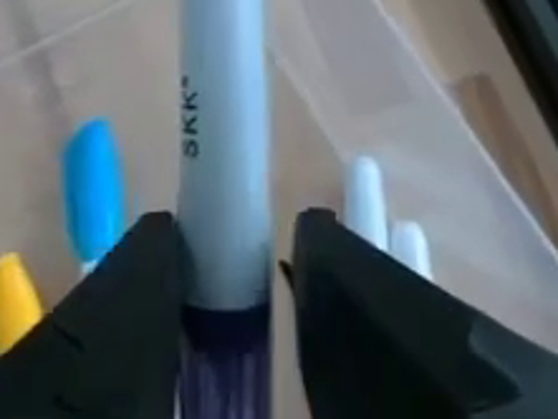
Operator: So how far away from us is point (294, 119) in this picture? (Unit: mm) Leave out the unit.
Robot: 243
Operator: How distant is point (8, 258) from point (56, 198)? (Unit: mm) Leave out the unit.
Robot: 24
Operator: Do you think point (56, 198) or point (145, 415) is closer to the camera?
Robot: point (145, 415)
Operator: Point (8, 258) is how far from the camera? (Unit: mm) Leave out the unit.
Robot: 212
Operator: How far is point (405, 377) from me, looking through this camera? (Unit: mm) Leave out the unit.
Robot: 75
Operator: point (137, 190) vs point (342, 407), which is further away
Robot: point (137, 190)
